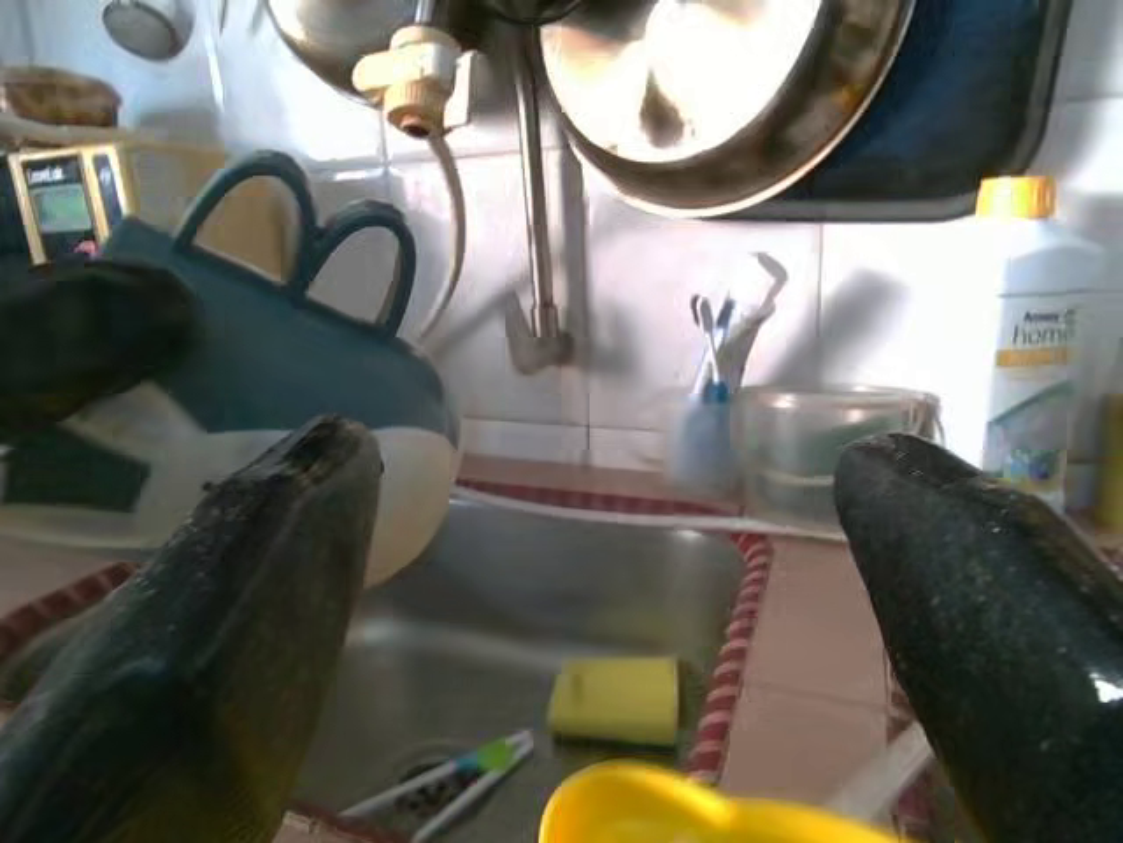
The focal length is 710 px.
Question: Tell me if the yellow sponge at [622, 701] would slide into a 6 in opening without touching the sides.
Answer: yes

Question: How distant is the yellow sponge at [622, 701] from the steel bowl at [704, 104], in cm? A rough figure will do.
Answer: Straight line: 42 cm.

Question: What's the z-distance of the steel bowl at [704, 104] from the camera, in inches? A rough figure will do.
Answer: About 18 in from the camera.

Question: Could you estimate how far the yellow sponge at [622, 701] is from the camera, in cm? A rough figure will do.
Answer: 51 cm, roughly.

